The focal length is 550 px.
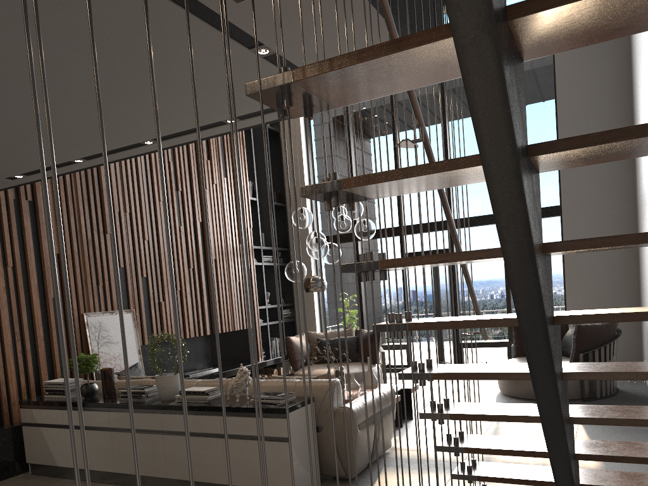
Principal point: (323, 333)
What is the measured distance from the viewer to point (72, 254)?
598 cm

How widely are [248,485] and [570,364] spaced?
101 inches

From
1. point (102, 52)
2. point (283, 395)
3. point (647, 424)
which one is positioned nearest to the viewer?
point (647, 424)

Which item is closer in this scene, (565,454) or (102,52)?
(565,454)

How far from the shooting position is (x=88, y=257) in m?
6.17

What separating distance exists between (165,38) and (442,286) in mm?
7914

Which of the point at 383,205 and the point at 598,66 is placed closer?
the point at 383,205

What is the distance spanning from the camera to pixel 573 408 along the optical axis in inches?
93.3

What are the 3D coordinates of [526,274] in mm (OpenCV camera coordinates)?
(521, -152, 1428)

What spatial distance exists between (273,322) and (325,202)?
813 cm

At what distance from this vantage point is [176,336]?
1.01 meters

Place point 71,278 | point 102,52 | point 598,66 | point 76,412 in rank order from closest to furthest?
1. point 102,52
2. point 76,412
3. point 71,278
4. point 598,66

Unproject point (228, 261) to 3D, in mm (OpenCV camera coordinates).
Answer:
(-1455, -1095, 8407)

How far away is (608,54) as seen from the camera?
7.77 m

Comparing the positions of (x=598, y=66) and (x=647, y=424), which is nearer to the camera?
(x=647, y=424)

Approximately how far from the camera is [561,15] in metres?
1.09

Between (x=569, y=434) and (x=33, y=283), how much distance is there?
17.0 ft

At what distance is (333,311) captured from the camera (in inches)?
410

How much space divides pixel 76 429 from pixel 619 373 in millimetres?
4312

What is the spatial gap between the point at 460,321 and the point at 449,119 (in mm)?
8145

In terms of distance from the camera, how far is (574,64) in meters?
7.97

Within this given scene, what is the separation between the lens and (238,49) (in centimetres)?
264

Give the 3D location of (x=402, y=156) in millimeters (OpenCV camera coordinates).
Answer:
(1344, -3036, 9524)
